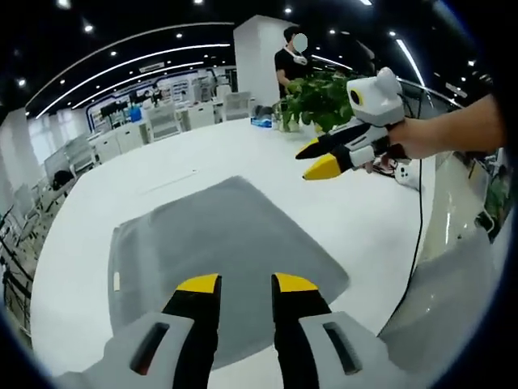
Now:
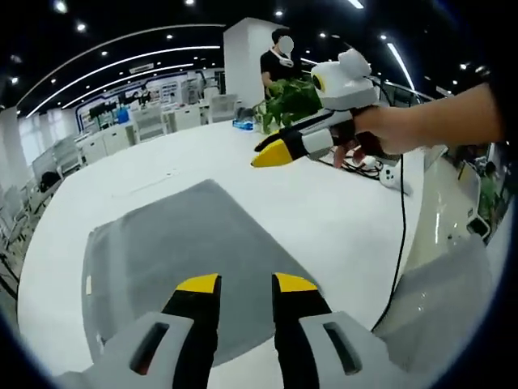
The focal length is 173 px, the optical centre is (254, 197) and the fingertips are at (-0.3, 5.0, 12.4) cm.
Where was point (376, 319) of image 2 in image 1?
[395, 306]
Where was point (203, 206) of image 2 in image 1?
[233, 202]
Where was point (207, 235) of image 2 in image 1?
[240, 231]
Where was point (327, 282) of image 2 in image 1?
[355, 273]
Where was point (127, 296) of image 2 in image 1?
[160, 291]
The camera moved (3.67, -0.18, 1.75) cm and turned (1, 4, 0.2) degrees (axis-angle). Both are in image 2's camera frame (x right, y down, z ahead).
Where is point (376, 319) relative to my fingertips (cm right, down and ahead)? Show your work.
Same point in image 1: (395, 306)
Lens distortion: significant, but it mostly cancels in the depth
Without the rotation = (395, 306) rotated by (-1, -4, -0.2) degrees = (378, 304)
Shift in y = 304 − 319 = -15 px
Pixels from centre = 304 − 197 = 107 px
Depth = (focal length × move down − pixels from centre × move ahead) / shift = (173 × (-0.18) − 107 × 1.75) / (-15) = (-31.14 − 187.25) / (-15) = -218.39 / (-15) = 14.6 cm
Right of the camera ≈ 17.1 cm
Down from the camera ≈ 16.9 cm
Offset = (right, down, depth) − fingertips = (17.1, 16.9, 14.6) − (-0.3, 5.0, 12.4) = (17.4, 11.9, 2.2) cm
Between the fingers? no
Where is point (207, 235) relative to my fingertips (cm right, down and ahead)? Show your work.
Same point in image 1: (240, 231)
Lens distortion: too large to triangulate
Depth ≈ 29.8 cm
Right of the camera ≈ -8.4 cm
Down from the camera ≈ 6.7 cm
Offset = (right, down, depth) − fingertips = (-8.4, 6.7, 29.8) − (-0.3, 5.0, 12.4) = (-8.1, 1.7, 17.4) cm
Between the fingers? no
